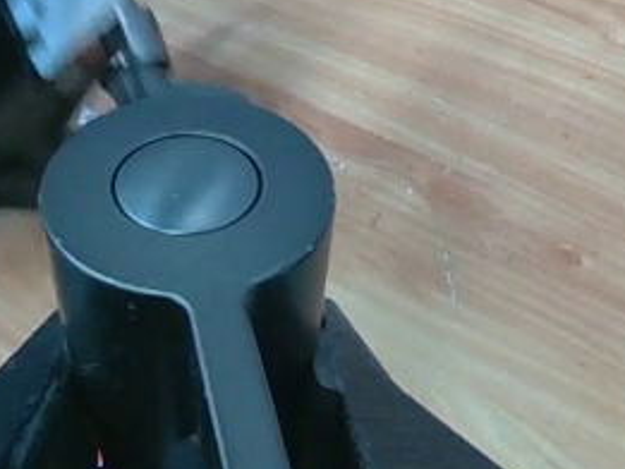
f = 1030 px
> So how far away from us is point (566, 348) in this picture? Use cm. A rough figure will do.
The depth is 36 centimetres.
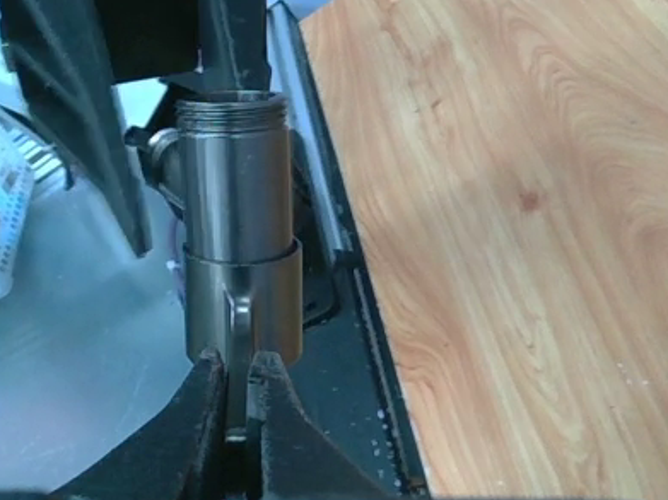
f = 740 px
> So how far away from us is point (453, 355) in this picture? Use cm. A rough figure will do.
The depth is 44 centimetres.
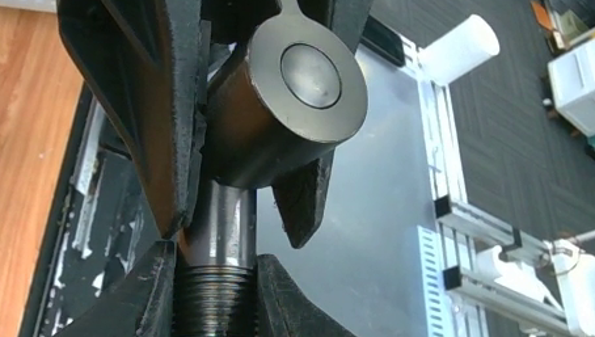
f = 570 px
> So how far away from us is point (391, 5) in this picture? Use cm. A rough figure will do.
The depth is 307 centimetres.
